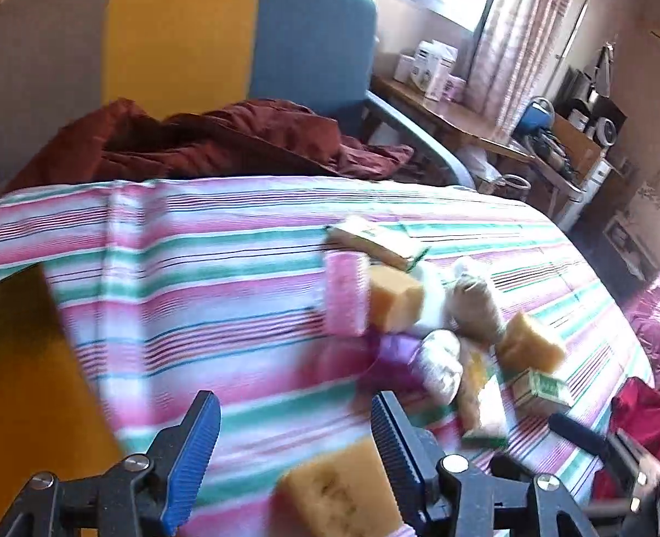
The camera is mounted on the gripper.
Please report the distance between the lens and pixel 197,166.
Approximately 0.448m
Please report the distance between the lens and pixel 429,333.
Approximately 0.278m
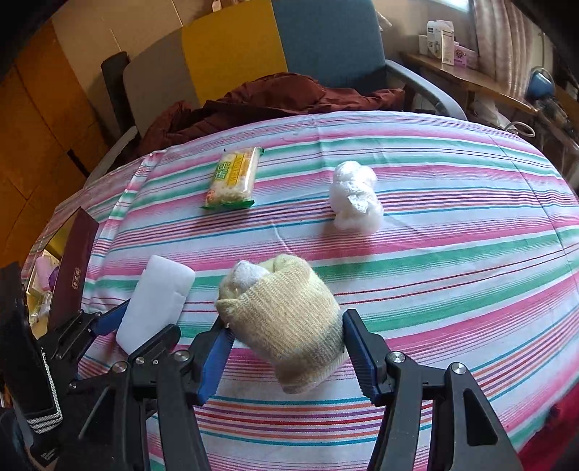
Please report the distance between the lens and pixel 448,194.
Approximately 0.189m
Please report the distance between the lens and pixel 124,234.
Approximately 0.251m
